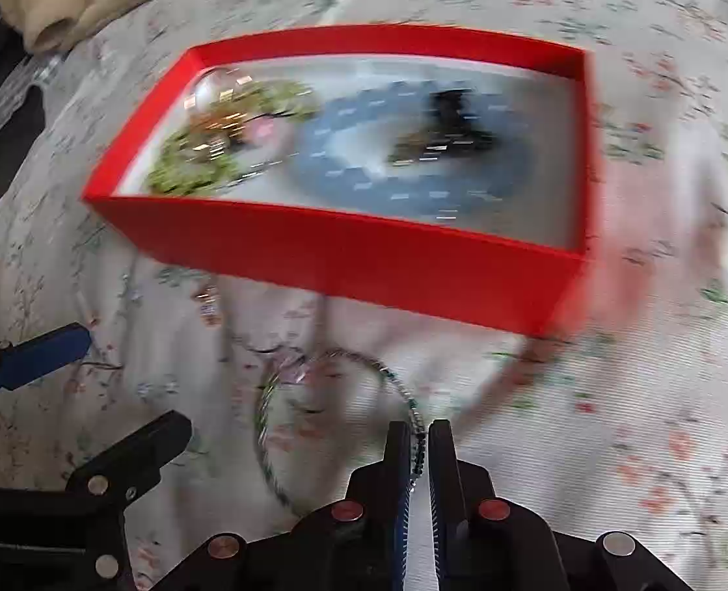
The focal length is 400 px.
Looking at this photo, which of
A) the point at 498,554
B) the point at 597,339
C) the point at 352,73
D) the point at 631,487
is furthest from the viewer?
the point at 352,73

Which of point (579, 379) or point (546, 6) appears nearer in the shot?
point (579, 379)

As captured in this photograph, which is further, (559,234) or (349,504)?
(559,234)

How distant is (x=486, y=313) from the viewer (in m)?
0.121

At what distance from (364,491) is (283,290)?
90mm

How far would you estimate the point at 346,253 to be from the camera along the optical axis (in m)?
0.112

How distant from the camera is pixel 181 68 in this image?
159 mm

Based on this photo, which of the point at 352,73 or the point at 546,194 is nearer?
the point at 546,194

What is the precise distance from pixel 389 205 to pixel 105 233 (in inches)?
6.89

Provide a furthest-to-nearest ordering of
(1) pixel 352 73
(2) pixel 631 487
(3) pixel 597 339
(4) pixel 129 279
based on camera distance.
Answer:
(4) pixel 129 279 → (1) pixel 352 73 → (3) pixel 597 339 → (2) pixel 631 487

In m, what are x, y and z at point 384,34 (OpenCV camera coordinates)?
(0.004, -0.103, 0.133)

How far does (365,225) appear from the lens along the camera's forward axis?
9.5 centimetres

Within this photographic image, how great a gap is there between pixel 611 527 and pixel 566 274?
0.085m

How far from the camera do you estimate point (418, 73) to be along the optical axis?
0.451 ft

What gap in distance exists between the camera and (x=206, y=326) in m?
0.161

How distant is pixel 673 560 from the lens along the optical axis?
82 mm

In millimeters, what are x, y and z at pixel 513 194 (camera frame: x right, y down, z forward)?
(43, -30, 109)

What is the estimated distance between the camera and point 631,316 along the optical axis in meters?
0.117

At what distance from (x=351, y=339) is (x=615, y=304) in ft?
0.315

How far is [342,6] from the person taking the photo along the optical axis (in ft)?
0.740

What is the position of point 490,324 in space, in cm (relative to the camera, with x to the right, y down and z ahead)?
(4.2, 1.0, 12.9)

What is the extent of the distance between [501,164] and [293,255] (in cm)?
7.0

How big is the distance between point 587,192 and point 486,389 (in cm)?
7.0
